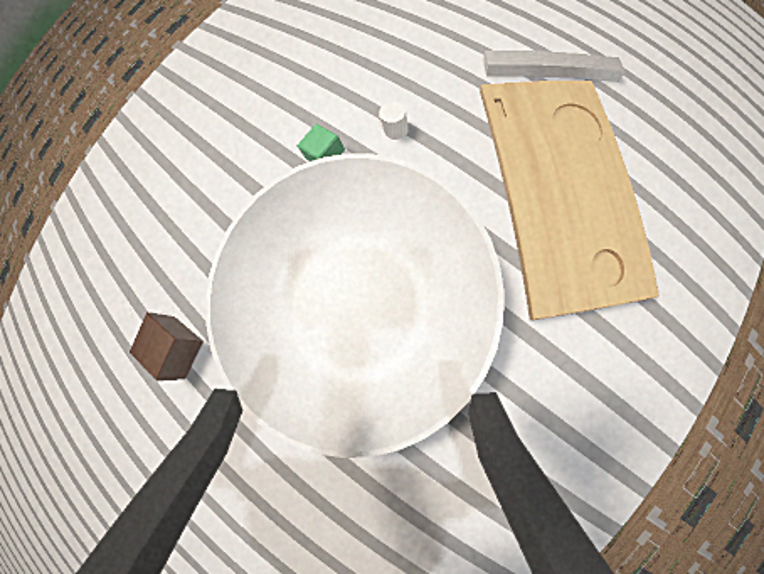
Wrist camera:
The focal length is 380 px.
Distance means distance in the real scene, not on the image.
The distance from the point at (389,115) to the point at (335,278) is 10.4 cm.
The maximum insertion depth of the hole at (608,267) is 0.5 cm.
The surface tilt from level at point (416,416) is 51°.
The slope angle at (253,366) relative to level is 46°.
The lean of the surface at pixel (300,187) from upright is 37°.
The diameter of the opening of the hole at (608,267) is 2.2 cm.
